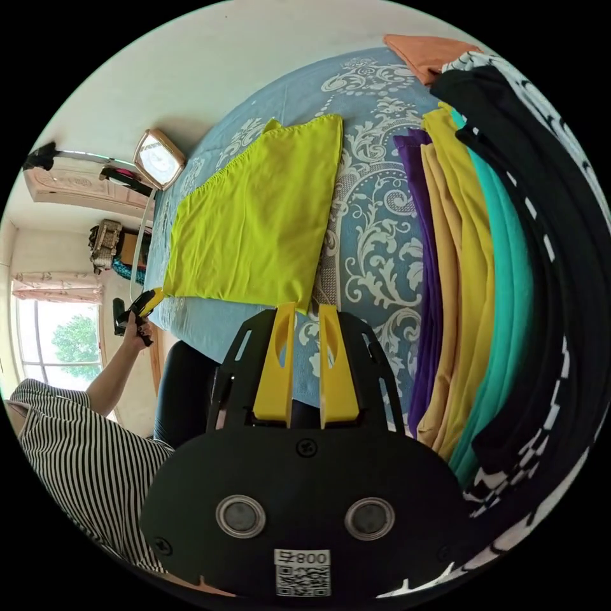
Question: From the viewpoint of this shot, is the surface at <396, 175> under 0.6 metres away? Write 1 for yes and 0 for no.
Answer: 1

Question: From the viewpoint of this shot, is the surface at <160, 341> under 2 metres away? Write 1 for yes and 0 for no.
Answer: 0

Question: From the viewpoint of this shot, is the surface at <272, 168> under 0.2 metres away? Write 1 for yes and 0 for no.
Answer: 0

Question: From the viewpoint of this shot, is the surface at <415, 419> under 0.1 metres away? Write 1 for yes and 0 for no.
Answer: 0

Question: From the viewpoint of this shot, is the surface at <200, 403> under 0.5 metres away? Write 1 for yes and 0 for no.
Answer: 0

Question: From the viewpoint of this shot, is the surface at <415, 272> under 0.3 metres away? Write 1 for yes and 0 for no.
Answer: 1

